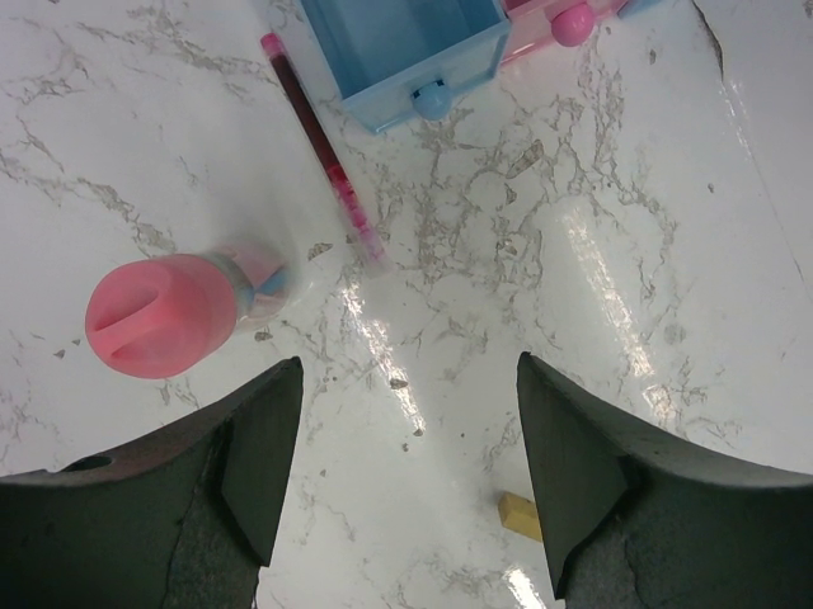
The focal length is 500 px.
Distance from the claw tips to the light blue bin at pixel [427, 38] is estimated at 19.7 cm.
